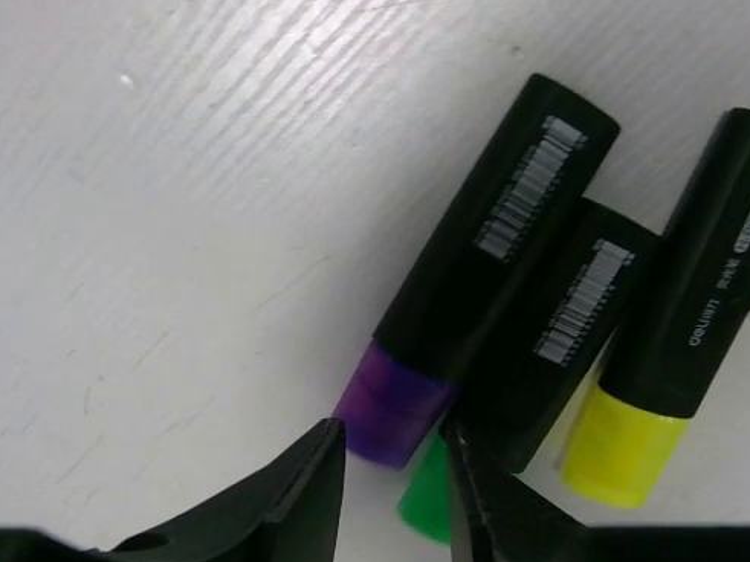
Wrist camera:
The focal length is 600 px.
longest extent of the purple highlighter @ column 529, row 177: 103 mm.
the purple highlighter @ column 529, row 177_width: 24 mm.
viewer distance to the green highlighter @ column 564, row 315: 148 mm.
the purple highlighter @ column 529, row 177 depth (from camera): 133 mm.
